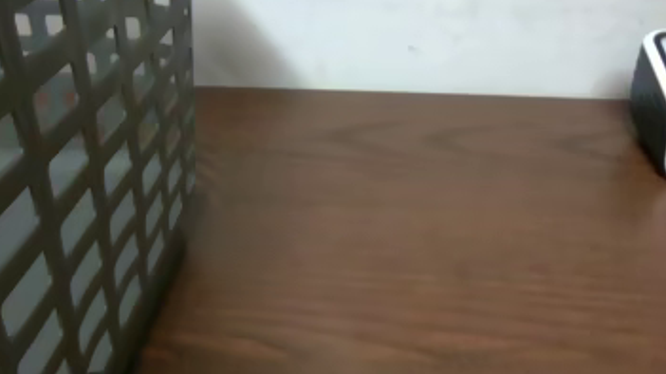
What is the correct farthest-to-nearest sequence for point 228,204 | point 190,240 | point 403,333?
point 228,204 > point 190,240 > point 403,333

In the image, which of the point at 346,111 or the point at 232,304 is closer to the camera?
the point at 232,304

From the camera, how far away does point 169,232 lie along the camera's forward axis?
0.35 m

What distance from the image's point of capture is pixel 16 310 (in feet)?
0.60

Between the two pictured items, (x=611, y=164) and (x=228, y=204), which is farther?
(x=611, y=164)

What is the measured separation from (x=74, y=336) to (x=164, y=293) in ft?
0.48

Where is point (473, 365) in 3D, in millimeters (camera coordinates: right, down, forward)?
(74, 94, 316)

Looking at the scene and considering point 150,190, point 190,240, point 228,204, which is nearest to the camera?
point 150,190

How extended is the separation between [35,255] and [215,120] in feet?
1.27

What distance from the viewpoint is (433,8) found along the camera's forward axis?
56.8cm

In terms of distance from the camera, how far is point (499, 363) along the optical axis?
316 mm

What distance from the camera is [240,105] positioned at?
0.59 metres

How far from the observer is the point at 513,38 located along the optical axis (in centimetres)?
57.4

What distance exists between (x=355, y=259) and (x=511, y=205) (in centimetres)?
12.9

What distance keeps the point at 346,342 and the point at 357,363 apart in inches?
0.65

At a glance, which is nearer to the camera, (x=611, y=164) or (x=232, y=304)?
(x=232, y=304)

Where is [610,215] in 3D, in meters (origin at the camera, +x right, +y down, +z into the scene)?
(0.201, 0.021, 0.426)

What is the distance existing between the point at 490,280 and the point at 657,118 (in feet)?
0.73

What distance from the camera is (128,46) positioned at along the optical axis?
25.0cm

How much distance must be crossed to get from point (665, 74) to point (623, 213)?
0.12 meters

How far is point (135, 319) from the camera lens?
0.31 m

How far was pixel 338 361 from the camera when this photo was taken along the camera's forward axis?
0.32 m

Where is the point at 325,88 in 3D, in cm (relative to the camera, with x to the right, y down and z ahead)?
(-0.6, -9.8, 62.0)
